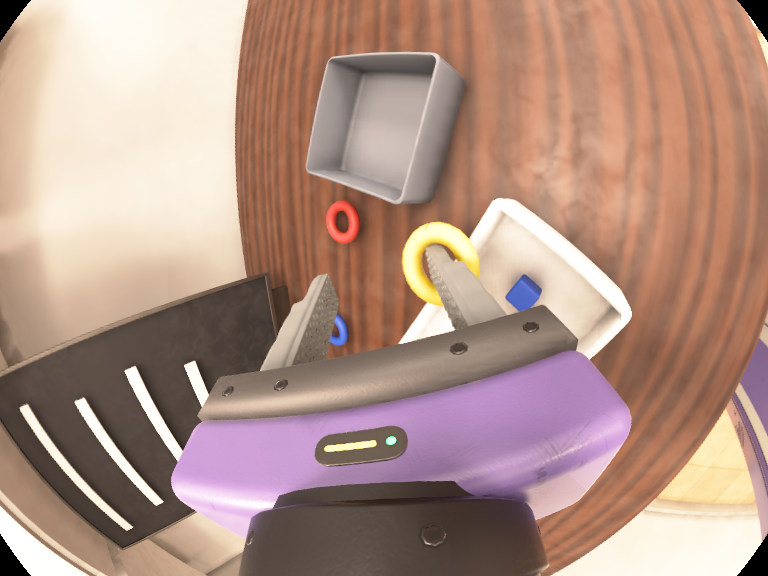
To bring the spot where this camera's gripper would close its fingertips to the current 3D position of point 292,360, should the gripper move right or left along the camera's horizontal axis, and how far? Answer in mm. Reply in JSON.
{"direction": "left", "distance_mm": 34}

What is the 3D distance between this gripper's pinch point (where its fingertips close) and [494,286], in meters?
0.147

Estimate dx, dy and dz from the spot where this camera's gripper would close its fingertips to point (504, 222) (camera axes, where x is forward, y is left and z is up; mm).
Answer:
(61, -120, 56)

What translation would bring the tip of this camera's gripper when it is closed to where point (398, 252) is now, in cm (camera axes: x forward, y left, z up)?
(17.8, -2.2, 3.9)

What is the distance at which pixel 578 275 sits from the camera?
214mm

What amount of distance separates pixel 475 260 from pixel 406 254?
4.9 centimetres

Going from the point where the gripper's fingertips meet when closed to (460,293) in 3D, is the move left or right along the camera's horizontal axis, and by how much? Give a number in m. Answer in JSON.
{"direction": "right", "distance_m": 0.035}

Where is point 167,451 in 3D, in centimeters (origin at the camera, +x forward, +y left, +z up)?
(35.2, 42.6, -32.2)

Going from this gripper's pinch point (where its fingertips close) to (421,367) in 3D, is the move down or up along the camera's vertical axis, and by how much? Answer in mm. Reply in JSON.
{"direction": "down", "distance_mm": 27}

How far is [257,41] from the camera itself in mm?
424

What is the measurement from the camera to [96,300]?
0.416 metres

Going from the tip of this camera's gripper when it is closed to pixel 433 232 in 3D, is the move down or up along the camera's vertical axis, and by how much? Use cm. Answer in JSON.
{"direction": "up", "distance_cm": 2.7}

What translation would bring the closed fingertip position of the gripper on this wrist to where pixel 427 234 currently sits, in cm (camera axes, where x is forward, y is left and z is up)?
(-1.5, -3.0, 2.6)

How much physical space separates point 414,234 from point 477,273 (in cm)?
4.9

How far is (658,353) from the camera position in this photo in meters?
0.183

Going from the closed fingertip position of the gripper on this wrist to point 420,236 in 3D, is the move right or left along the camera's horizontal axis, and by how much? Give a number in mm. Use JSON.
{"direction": "right", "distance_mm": 26}

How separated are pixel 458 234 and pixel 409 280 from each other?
0.050m

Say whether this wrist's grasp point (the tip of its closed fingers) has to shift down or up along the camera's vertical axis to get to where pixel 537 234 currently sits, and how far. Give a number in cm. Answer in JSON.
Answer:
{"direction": "up", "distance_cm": 3.6}

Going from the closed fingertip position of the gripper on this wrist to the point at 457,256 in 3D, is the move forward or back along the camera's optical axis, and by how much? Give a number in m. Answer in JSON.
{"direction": "back", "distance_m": 0.023}

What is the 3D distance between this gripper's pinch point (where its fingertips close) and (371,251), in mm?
211
